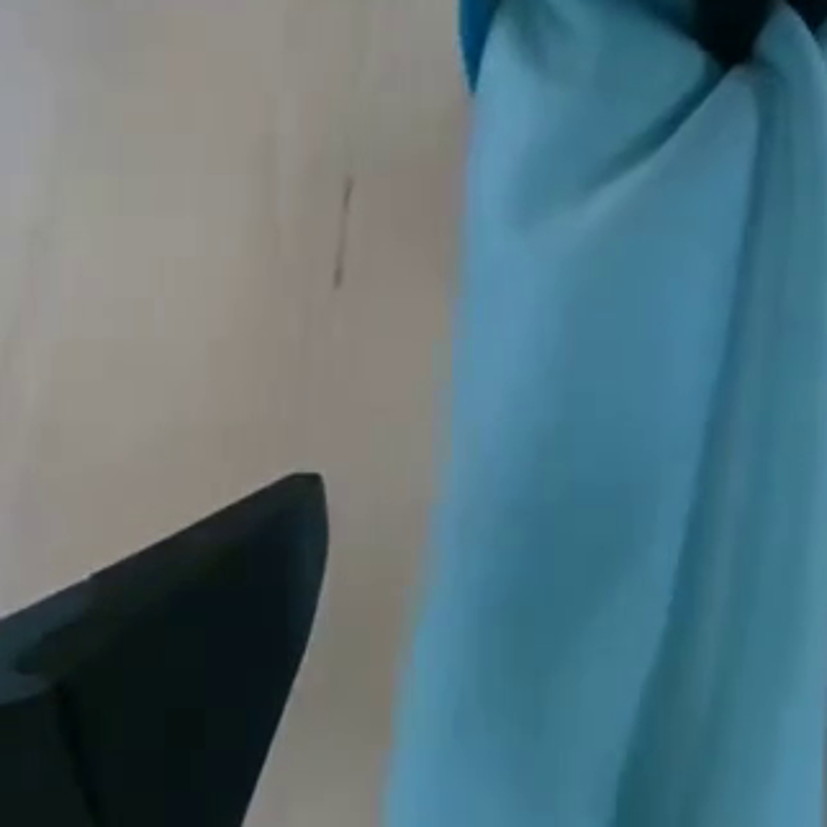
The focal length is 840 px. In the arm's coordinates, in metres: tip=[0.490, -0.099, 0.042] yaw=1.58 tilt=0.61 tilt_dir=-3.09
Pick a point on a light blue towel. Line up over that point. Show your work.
Light blue towel: at (617, 687)
Going straight down, the gripper lands at: (599, 548)
Error right in the picture ~ 0.003 m
Error up in the picture ~ -0.022 m
Picture right, in the arm's axes = (cos(yaw), sin(yaw)) = (cos(1.58), sin(1.58)) = (-0.009, 1.000)
Picture up, in the arm's axes = (-sin(yaw), cos(yaw)) = (-1.000, -0.009)
Move = error right * picture right + error up * picture up = 0.003 * (-0.009, 1.000) + (-0.022) * (-1.000, -0.009) = (0.022, 0.003) m
Target = tip + move = (0.490, -0.099) + (0.022, 0.003) = (0.512, -0.096) m
Distance to move = sqrt(0.022**2 + 0.003**2) = 0.022 m
Lined up before moving (within 0.02 m)? 0.022 >= 0.02, so no
